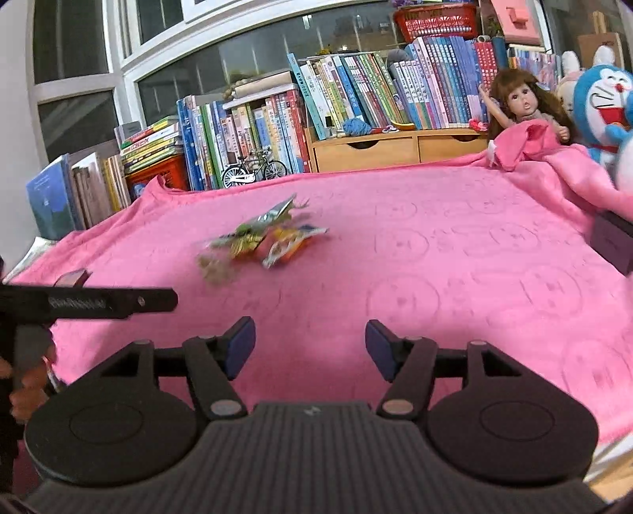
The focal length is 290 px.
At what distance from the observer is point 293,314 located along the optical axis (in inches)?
9.69

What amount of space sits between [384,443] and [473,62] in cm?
76.5

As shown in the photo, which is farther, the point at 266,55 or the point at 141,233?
the point at 266,55

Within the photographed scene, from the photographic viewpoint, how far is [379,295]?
246mm

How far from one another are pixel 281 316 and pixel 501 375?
0.647ft

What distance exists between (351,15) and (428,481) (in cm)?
105.4

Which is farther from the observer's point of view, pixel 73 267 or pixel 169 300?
pixel 73 267

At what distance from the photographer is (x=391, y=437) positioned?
0.047 meters

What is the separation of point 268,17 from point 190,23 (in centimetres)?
28.2

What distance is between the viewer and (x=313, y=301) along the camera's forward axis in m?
0.256

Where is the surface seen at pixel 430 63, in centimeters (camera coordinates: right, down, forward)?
(27.0, -43.9, 54.2)

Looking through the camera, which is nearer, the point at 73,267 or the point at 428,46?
the point at 73,267

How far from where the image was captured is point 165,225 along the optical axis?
583 mm

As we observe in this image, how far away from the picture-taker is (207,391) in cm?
6.1

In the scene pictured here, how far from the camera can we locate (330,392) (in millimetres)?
167

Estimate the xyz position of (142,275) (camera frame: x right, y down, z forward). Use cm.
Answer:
(-25.1, 3.3, 37.8)

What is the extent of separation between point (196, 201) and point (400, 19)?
2.346 ft

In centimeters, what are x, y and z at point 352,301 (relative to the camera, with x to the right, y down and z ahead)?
(3.2, 4.1, 24.6)

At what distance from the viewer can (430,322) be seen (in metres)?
0.203

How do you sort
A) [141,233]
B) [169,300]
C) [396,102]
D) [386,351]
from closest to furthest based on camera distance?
1. [386,351]
2. [169,300]
3. [141,233]
4. [396,102]

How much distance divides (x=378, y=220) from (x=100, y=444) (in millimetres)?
384

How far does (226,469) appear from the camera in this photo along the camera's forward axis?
0.038 meters

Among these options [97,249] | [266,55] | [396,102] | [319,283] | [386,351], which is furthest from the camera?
[266,55]
